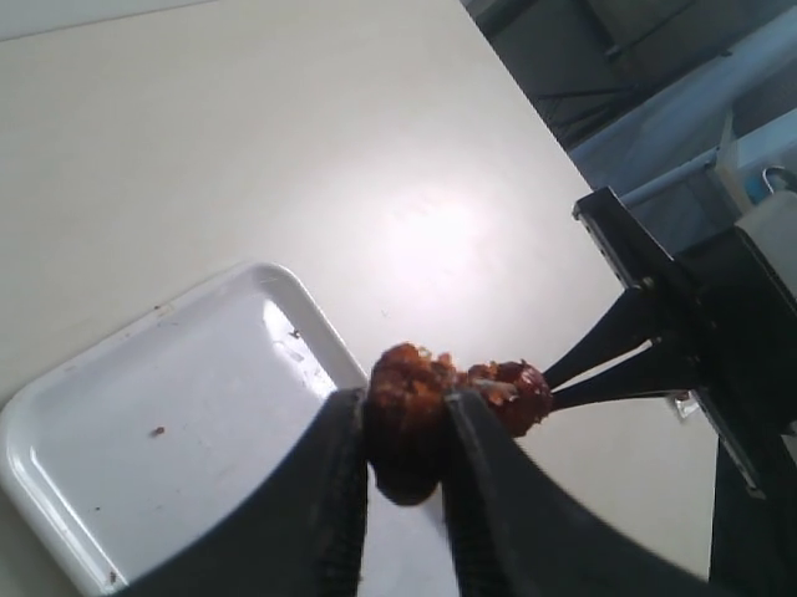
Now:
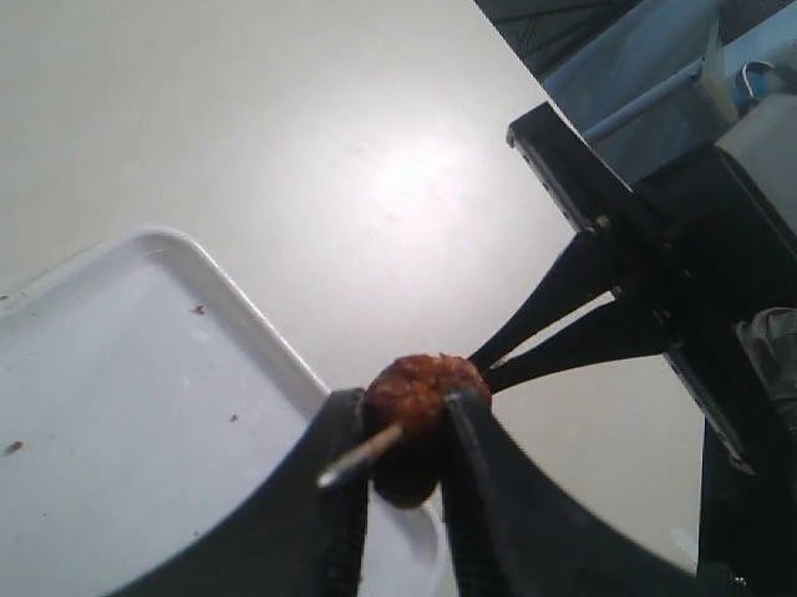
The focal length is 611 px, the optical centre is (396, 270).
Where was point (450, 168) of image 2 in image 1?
[495, 230]
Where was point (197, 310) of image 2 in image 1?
[294, 334]
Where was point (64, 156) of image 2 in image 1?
[198, 196]
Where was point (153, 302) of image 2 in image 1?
[261, 323]
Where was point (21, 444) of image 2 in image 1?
[163, 429]
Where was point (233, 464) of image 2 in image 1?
hidden
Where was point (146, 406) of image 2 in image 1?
[254, 409]
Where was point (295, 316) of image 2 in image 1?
[368, 347]
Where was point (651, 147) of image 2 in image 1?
[665, 226]
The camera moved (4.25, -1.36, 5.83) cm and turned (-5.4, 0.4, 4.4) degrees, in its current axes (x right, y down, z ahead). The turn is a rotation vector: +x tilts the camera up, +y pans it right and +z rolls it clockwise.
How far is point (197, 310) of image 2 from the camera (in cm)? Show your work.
Same point in image 1: (294, 334)
Lens distortion: small
With the camera's turn undone = (294, 334) rotated by (5.4, -0.4, -4.4) degrees = (293, 284)
Shift in x = 293 - 197 = 96 px
Pixels from centre = 293 - 396 = -103 px
Depth = (focal length × move right - pixels from centre × move ahead) / shift = (611 × 4.25 - (-103) × 5.83) / 96 = (2596.75 - (-600.49)) / 96 = 3197.24 / 96 = 33.3 cm
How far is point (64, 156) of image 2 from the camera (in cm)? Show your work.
Same point in image 1: (198, 196)
Lens distortion: small
With the camera's turn undone = (198, 196) rotated by (5.4, -0.4, -4.4) degrees = (183, 153)
Shift in x = 183 - 64 = 119 px
Pixels from centre = 183 - 396 = -213 px
Depth = (focal length × move right - pixels from centre × move ahead) / shift = (611 × 4.25 - (-213) × 5.83) / 119 = (2596.75 - (-1241.79)) / 119 = 3838.54 / 119 = 32.3 cm
